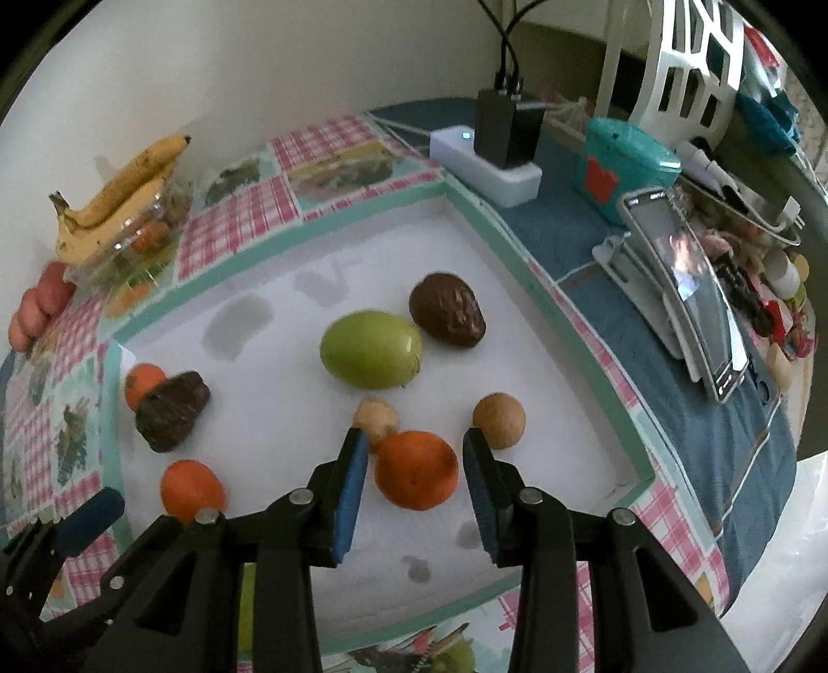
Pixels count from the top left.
Q: Estimate the camera-relative 3D coordinates of the phone. Units: cm. Axes: x forward, y right, z up.
A: (15.8, 18.7, 8.5)
